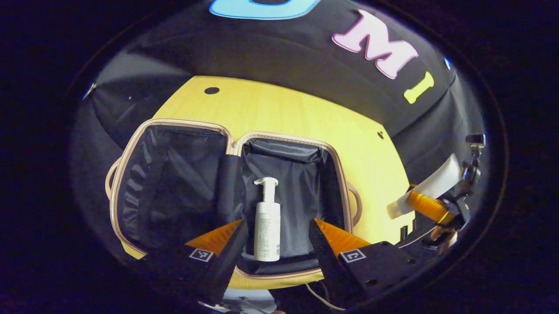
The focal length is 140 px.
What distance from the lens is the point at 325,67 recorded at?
38.5 cm

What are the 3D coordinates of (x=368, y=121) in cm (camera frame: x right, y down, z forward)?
(48.4, -24.7, 66.6)

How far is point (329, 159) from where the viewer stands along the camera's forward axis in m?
0.323

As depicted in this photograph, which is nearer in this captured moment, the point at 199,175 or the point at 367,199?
the point at 199,175

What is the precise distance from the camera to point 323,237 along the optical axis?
0.324 ft

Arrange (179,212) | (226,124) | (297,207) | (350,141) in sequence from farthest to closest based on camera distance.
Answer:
(350,141) → (226,124) → (297,207) → (179,212)

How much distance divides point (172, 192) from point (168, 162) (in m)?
0.068

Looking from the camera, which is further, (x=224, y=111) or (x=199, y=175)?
(x=224, y=111)

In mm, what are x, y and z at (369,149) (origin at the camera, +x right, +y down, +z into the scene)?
(373, -50, 527)

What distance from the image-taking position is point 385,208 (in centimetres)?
39.3

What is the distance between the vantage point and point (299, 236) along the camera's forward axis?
0.801 feet

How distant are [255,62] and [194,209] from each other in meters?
0.515

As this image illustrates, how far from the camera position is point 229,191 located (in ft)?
0.704

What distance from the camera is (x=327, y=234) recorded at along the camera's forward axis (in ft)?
0.339

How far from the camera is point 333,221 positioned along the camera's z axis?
25.8cm

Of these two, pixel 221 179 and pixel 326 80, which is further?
pixel 326 80

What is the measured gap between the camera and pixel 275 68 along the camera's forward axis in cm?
40.3

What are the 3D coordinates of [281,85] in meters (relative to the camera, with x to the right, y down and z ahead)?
(-0.007, -0.347, 0.510)

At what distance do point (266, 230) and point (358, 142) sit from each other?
0.509 metres

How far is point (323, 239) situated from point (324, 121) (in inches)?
19.41

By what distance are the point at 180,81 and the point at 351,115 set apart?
839 millimetres

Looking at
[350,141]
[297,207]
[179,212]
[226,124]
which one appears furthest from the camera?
[350,141]

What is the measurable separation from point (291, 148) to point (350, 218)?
0.208 m
